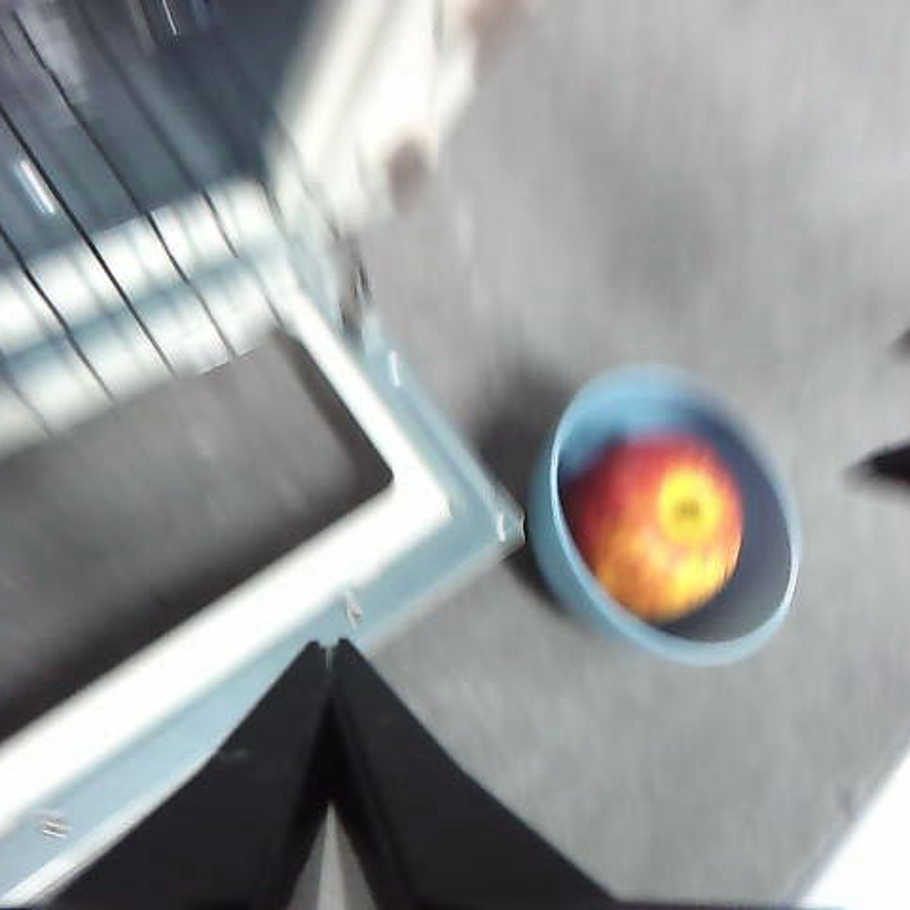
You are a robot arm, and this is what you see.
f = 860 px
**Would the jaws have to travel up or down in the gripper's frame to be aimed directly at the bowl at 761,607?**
Down.

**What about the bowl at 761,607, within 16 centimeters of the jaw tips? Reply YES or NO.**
NO.

